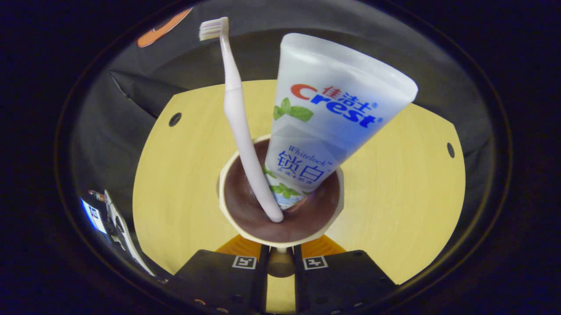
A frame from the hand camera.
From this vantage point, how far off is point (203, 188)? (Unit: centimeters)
22.2

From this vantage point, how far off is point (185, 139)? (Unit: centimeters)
25.1

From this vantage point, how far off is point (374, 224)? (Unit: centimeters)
16.9

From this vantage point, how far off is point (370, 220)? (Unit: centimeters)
17.1

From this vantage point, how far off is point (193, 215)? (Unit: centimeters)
21.1

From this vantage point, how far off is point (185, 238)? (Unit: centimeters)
20.0

